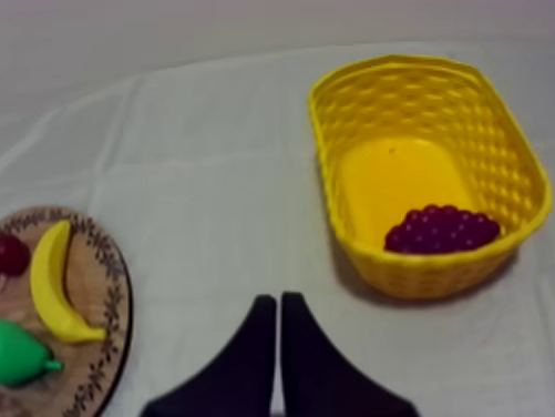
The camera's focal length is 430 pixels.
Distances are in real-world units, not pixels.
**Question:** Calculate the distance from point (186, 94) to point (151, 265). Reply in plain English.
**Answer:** Close to 254 millimeters.

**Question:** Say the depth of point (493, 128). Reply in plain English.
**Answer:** 366 millimeters or so.

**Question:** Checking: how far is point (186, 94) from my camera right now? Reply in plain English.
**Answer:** The depth is 559 millimeters.

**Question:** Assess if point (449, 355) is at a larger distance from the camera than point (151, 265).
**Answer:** no

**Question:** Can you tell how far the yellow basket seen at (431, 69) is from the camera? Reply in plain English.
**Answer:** 392 millimeters.

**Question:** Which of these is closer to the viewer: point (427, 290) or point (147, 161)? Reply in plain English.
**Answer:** It looks like point (427, 290) is nearer.

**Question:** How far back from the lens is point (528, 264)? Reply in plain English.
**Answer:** Point (528, 264) sits about 362 millimeters away.

